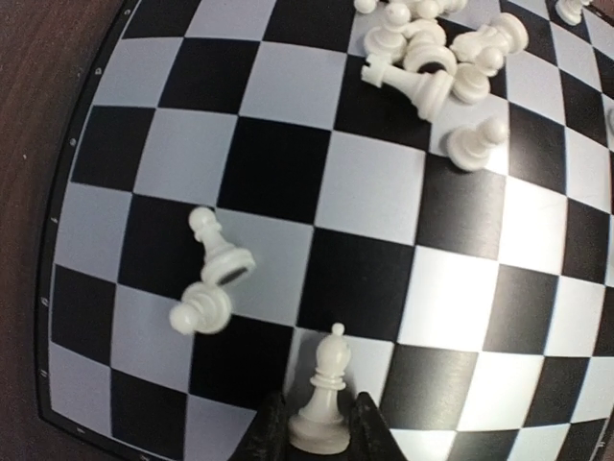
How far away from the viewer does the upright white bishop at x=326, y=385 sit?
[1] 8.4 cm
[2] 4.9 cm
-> [1] 8.4 cm
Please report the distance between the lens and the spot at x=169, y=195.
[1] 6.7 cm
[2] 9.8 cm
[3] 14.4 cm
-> [2] 9.8 cm
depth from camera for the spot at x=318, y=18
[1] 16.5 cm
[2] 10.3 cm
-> [2] 10.3 cm
